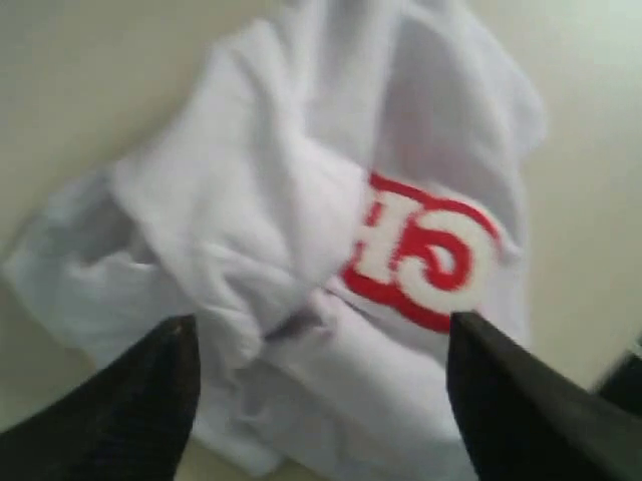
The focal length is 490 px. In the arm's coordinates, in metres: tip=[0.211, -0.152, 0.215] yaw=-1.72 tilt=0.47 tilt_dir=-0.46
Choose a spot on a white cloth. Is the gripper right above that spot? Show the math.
White cloth: at (326, 204)
Spot straight below the gripper: (279, 301)
Error right in the picture ≈ 0.025 m
Error up in the picture ≈ 0.053 m
Picture right, in the arm's axes = (cos(yaw), sin(yaw)) = (cos(-1.72), sin(-1.72)) = (-0.149, -0.989)
Picture up, in the arm's axes = (-sin(yaw), cos(yaw)) = (0.989, -0.149)
Move = error right * picture right + error up * picture up = 0.025 * (-0.149, -0.989) + 0.053 * (0.989, -0.149) = (0.049, -0.033) m
Goal = tip + move = (0.211, -0.152) + (0.049, -0.033) = (0.260, -0.185) m
Distance to move = sqrt(0.049^2 + (-0.033)^2) = 0.059 m
Lined up (within 0.02 m)? 0.059 >= 0.02, so no
